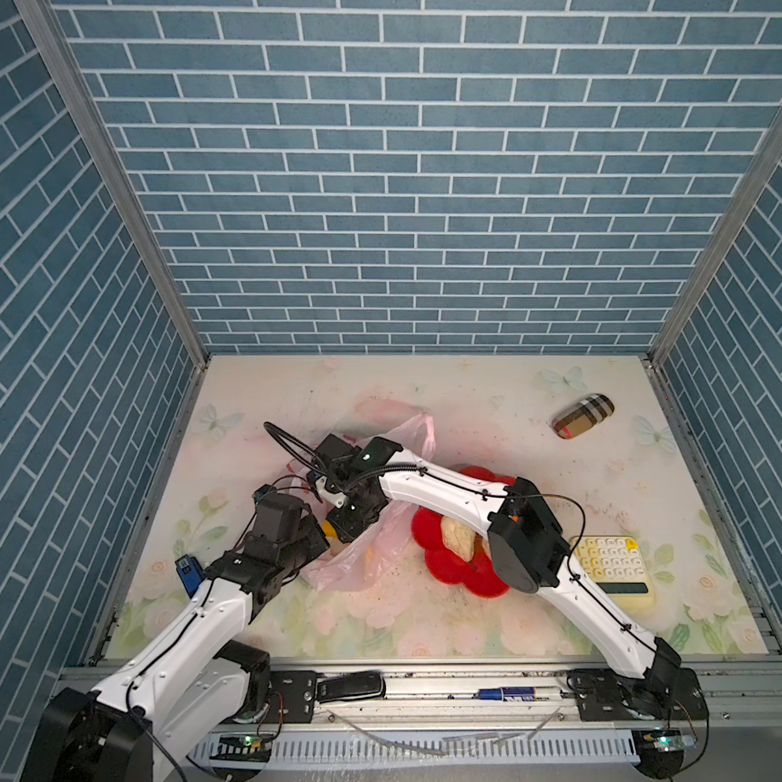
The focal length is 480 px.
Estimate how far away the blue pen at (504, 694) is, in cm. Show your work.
Endpoints: (473, 694), (536, 694)
Physical size ≈ 9.8 cm
Size in pixels = 536 - 473 = 63 px
Distance from the camera = focal length · physical size / size in pixels = 480 · 9.8 / 63 = 74.7 cm
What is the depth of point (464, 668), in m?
0.79
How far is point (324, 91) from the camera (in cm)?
80.1
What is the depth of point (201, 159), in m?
0.89
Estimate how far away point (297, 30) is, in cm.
73.8
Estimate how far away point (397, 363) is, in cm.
122.9
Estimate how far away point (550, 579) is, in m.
0.62
